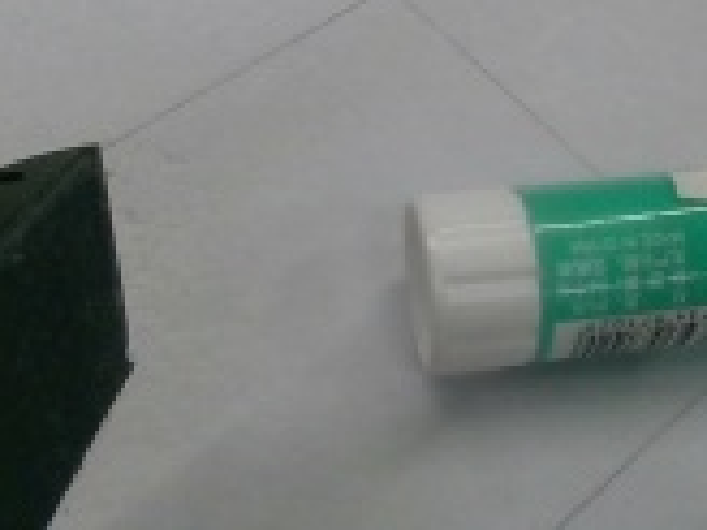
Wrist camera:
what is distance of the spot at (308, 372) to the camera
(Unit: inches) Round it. around 5 in
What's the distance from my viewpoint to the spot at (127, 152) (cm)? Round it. around 16 cm
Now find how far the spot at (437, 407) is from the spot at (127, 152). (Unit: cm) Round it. around 7 cm
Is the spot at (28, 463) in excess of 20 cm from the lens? no
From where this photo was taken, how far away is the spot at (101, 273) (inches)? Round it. around 4 in
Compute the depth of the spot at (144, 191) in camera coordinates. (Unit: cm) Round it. around 15 cm
